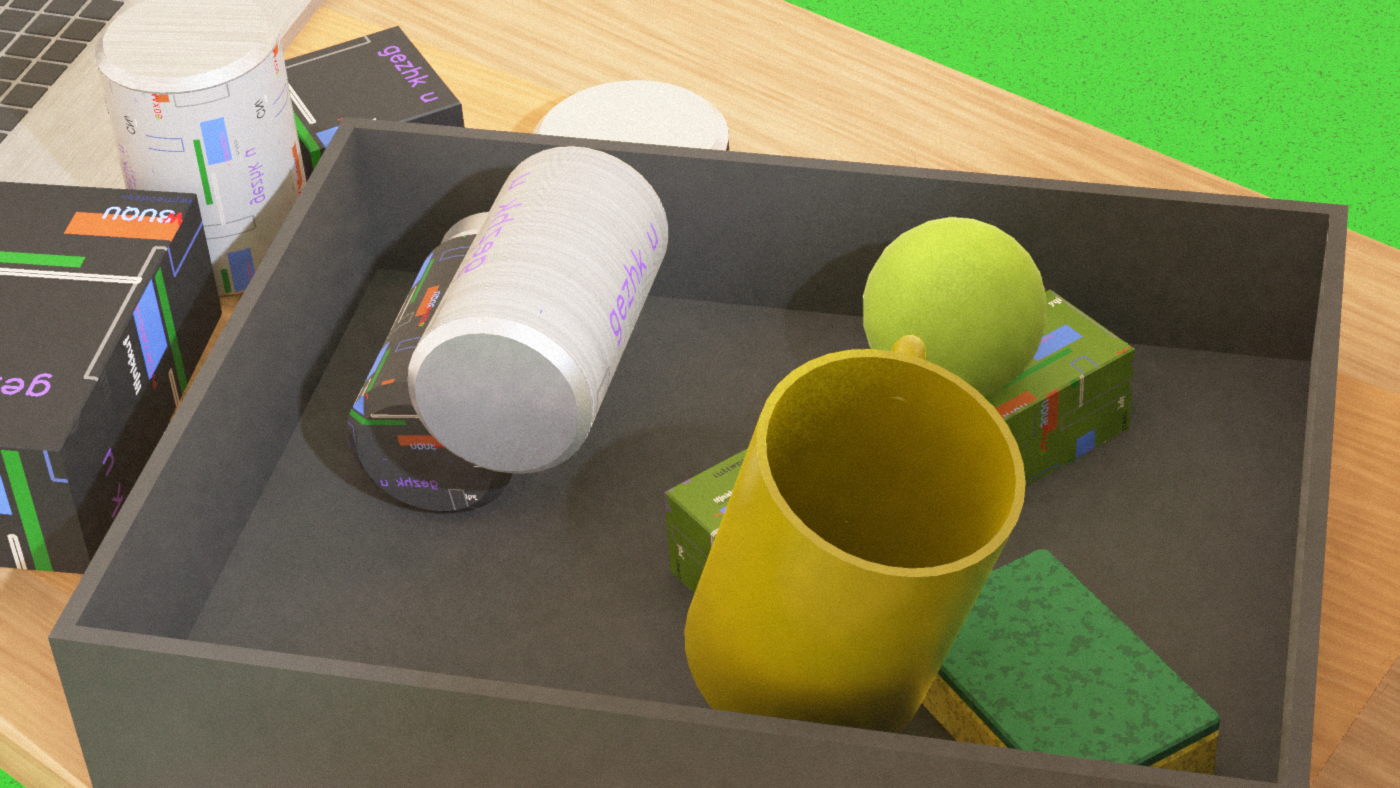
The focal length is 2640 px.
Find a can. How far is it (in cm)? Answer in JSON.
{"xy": [540, 311], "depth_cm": 89.6}
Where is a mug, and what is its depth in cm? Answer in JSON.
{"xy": [875, 497], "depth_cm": 87.3}
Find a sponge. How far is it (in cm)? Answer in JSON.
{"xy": [1066, 678], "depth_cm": 87.7}
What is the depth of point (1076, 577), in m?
0.955
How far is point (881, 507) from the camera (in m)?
0.875
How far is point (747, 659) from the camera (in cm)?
82.9
